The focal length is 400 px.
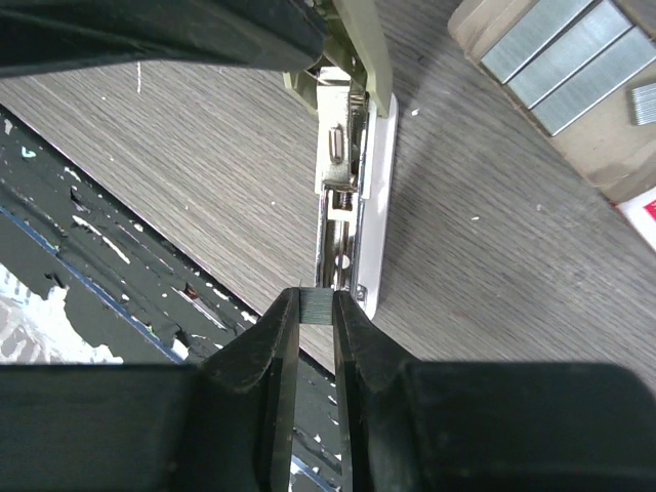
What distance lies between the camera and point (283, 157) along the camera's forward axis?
0.189 m

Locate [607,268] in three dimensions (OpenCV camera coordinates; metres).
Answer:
(0.108, 0.007, 0.151)

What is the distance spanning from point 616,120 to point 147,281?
0.240 metres

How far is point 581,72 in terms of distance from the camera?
0.132 metres

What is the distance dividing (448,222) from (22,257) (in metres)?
0.283

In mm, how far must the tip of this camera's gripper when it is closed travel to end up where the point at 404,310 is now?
55

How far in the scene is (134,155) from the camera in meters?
0.221

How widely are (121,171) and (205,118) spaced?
0.219ft

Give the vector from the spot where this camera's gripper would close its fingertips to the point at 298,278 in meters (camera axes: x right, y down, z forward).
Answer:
(-0.010, -0.004, 0.053)

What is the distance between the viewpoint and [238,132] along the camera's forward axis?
0.194 meters

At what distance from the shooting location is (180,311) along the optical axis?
238 millimetres

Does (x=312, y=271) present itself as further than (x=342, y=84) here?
Yes

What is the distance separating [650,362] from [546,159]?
89mm

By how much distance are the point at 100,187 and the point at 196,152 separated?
0.244ft

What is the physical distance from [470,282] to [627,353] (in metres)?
0.064

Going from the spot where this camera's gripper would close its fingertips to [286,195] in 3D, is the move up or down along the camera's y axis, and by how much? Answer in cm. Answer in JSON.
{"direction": "up", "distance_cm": 4.4}

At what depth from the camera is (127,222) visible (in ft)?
0.773

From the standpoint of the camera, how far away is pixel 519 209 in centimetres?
15.7

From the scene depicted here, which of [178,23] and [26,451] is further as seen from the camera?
[178,23]

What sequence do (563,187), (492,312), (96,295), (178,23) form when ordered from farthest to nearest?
1. (96,295)
2. (492,312)
3. (563,187)
4. (178,23)

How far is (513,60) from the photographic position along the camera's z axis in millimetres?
138

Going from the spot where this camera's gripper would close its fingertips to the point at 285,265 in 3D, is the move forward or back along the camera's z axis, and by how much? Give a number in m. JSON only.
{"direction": "forward", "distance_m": 0.054}

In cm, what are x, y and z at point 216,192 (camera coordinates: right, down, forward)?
(-5.4, -3.0, 20.7)

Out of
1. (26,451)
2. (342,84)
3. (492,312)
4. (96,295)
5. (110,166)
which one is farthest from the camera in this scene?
(96,295)

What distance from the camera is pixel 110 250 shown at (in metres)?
0.246

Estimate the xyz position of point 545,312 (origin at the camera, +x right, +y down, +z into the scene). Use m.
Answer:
(0.091, 0.025, 0.164)

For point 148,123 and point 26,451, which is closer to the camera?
point 26,451
